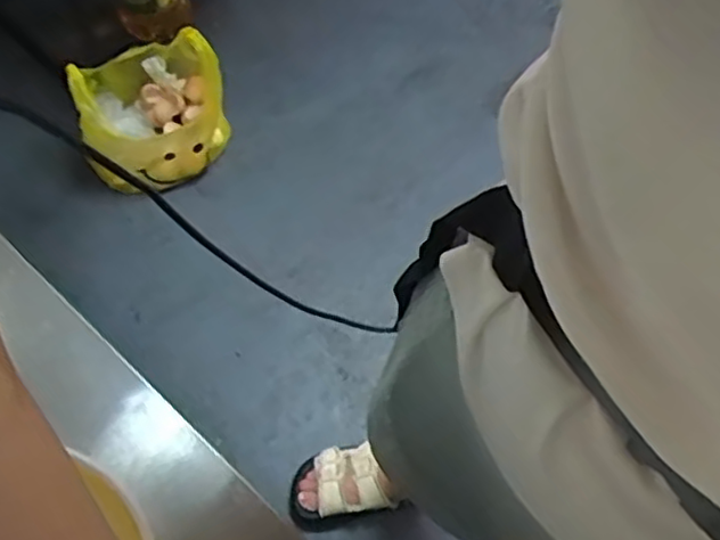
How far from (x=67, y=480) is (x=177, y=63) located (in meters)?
1.199

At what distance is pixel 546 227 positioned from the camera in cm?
28.1

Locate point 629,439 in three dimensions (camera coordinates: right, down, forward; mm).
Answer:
(110, 69, 305)

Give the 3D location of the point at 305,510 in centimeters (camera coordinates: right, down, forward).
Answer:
(-8.3, 37.0, 114.7)

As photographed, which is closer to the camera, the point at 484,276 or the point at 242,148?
the point at 484,276

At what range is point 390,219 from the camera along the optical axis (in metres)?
1.363

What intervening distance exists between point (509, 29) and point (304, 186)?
0.521m

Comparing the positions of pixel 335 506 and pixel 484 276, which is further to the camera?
pixel 335 506

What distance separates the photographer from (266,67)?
3.945ft

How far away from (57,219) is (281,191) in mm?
375

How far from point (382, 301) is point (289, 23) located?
494 mm

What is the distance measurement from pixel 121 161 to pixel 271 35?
324mm

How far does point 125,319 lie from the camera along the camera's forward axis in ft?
4.260

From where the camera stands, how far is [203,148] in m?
1.226

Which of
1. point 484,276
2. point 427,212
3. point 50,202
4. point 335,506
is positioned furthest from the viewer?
point 427,212

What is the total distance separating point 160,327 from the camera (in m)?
1.277

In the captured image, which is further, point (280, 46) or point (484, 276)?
point (280, 46)

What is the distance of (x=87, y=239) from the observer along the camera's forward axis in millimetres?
1260

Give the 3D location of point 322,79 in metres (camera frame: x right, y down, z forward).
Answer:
(-0.062, -0.319, 1.250)

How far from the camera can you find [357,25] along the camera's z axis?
1.232 meters

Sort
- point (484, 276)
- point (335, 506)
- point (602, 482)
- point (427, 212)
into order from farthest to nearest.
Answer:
point (427, 212) > point (335, 506) > point (484, 276) > point (602, 482)

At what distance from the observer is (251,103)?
1229 millimetres

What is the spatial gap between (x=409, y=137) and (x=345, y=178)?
0.457ft
